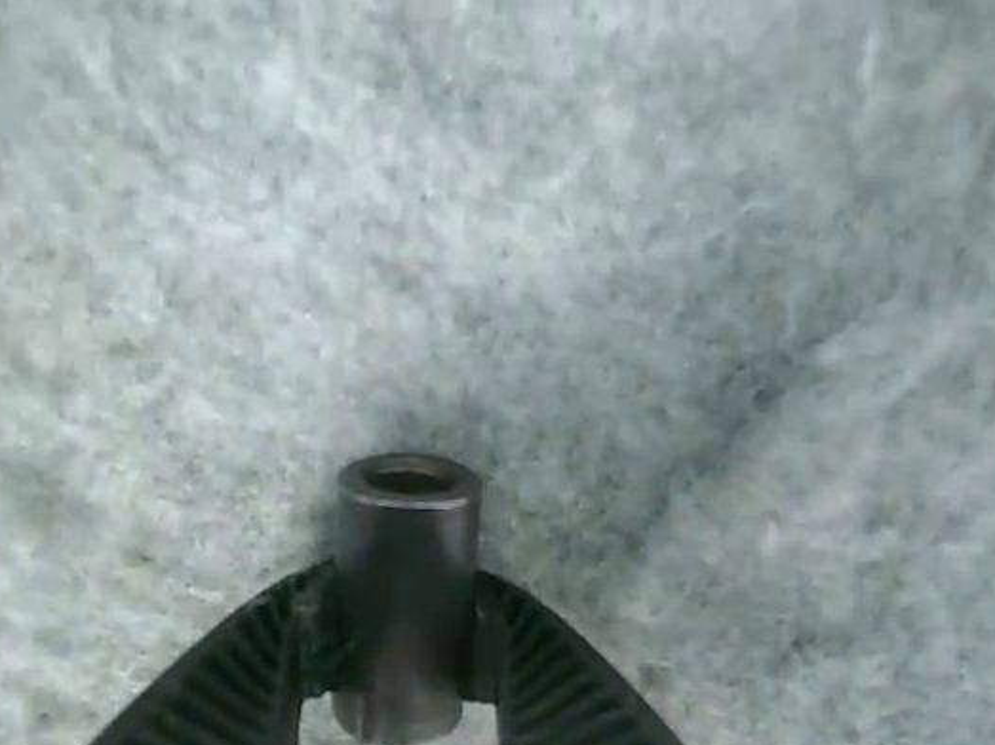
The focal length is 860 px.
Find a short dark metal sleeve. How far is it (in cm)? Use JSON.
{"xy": [408, 508], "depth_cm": 10.0}
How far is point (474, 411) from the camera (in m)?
0.112
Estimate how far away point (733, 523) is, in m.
0.117
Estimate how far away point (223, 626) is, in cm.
10.5
